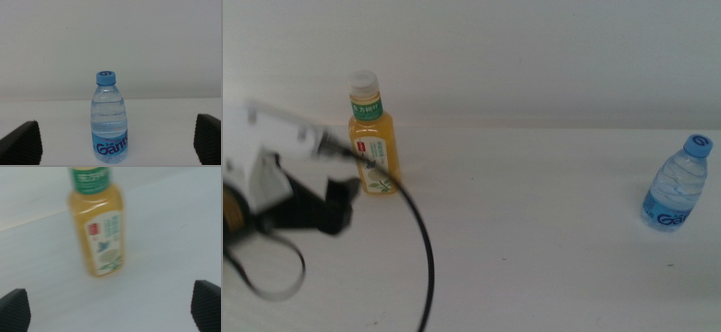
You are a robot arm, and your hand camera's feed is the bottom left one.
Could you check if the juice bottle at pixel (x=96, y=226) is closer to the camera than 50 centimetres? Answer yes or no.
yes
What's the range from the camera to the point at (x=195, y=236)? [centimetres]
It's about 37.0 centimetres away.
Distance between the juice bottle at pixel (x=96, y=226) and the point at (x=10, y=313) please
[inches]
approx 6.0 inches
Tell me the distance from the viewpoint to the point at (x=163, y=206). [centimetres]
It's roughly 43.1 centimetres from the lens.
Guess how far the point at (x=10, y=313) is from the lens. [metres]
0.098 metres or so.
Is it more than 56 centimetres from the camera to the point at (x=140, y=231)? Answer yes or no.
no
